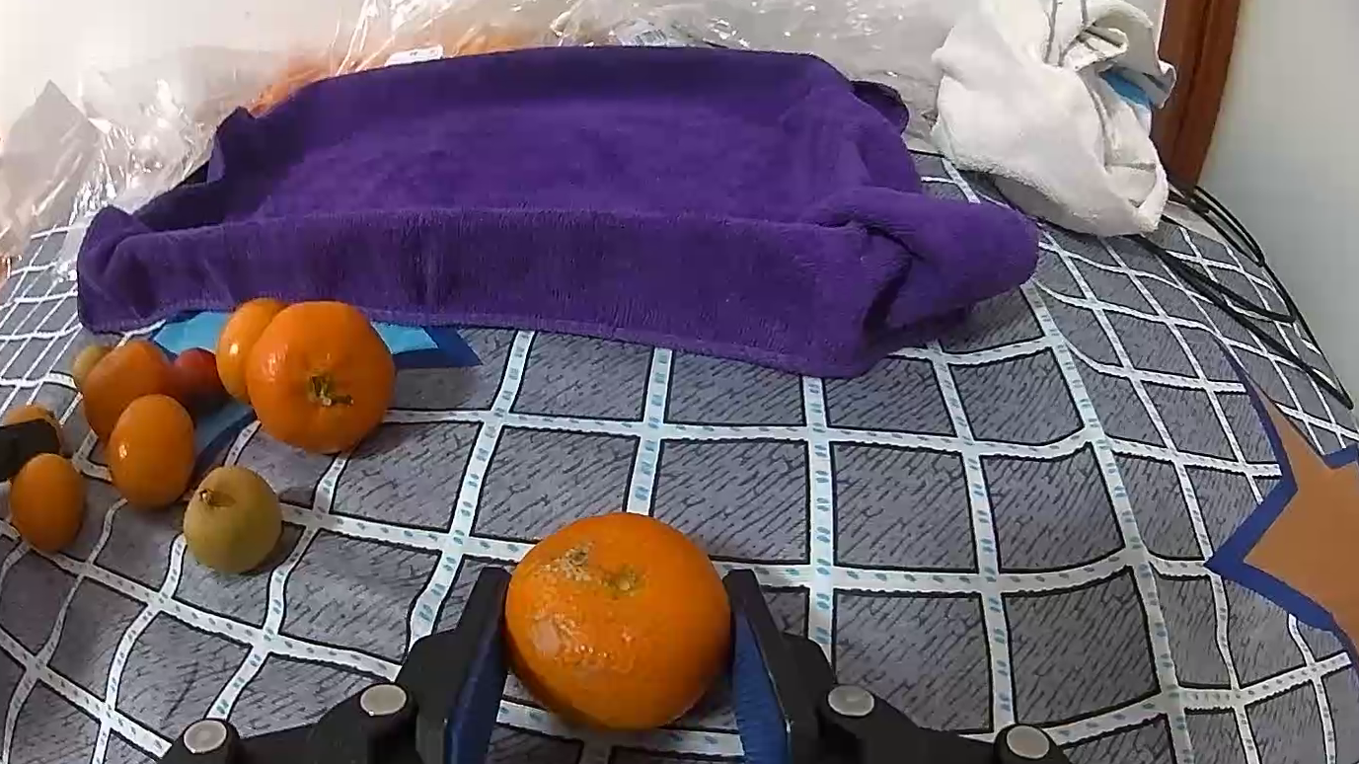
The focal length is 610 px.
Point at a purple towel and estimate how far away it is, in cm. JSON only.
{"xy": [502, 215], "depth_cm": 16.7}
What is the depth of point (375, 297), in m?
0.190
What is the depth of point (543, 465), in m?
0.152
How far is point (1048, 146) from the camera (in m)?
0.192
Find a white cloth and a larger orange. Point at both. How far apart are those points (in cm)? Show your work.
White cloth: at (1034, 109), depth ≈ 19.2 cm
Larger orange: at (617, 607), depth ≈ 9.8 cm
Gap across the image ≈ 25.1 cm
Depth gap = 19.2 - 9.8 = 9.4 cm
Distance = sqrt(gap across the image^2 + depth gap^2) = sqrt(25.1^2 + 9.4^2) = 26.8 cm
